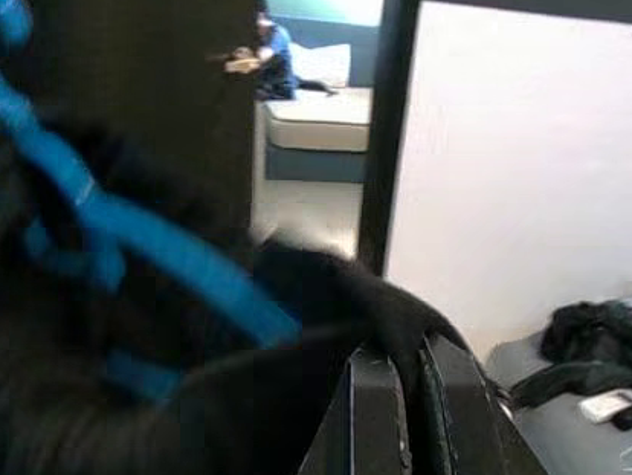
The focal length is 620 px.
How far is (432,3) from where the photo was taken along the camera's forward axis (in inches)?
41.42

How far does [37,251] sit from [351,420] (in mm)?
154

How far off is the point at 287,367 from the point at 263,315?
0.166ft

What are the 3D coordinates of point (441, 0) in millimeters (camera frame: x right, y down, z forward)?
(215, -398, 1052)

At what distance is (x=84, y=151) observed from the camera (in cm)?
20.9

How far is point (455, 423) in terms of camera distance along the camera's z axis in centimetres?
7.6

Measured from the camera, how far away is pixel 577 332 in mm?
1108

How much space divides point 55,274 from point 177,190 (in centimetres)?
4.6

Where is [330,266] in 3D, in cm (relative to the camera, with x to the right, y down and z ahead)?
(0.3, 0.6, 11.9)

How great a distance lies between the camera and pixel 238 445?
0.116 m

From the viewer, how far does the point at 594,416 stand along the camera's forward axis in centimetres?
100.4

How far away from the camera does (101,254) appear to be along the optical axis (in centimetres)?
19.7

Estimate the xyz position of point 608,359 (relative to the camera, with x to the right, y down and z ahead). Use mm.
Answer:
(526, 218, 1070)

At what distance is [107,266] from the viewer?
197mm

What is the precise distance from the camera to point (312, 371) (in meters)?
0.109
